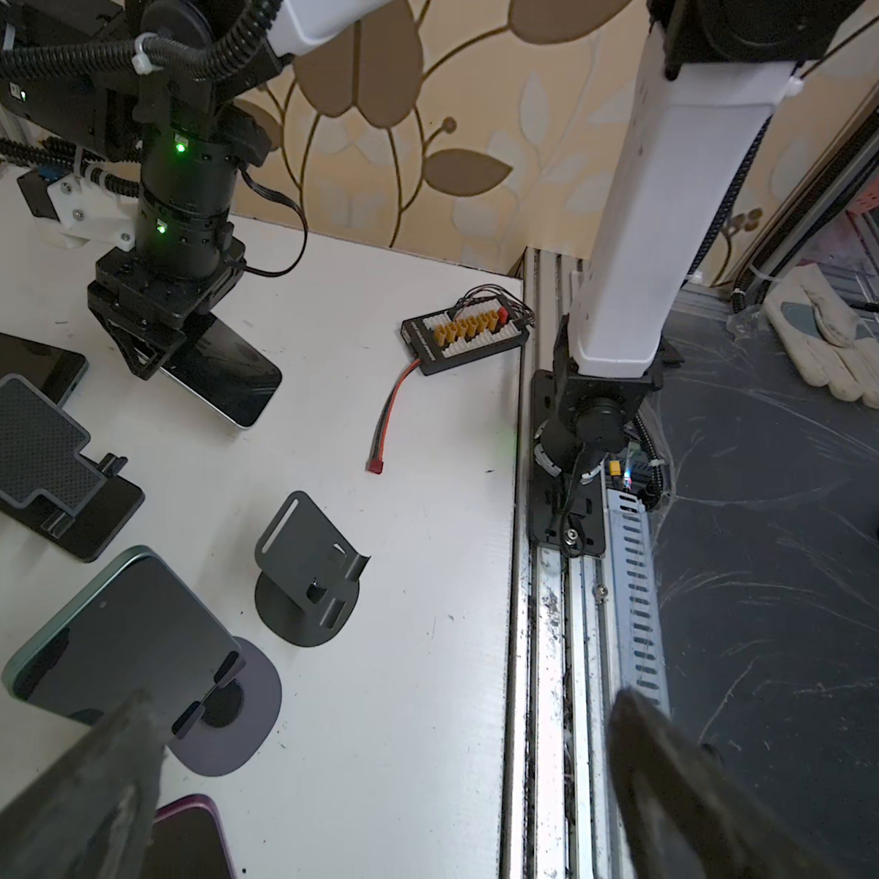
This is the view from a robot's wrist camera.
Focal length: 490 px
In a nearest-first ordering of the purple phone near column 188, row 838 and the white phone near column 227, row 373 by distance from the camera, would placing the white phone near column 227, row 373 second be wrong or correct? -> correct
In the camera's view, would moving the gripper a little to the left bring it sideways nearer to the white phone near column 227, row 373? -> yes
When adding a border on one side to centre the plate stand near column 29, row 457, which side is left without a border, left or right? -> right
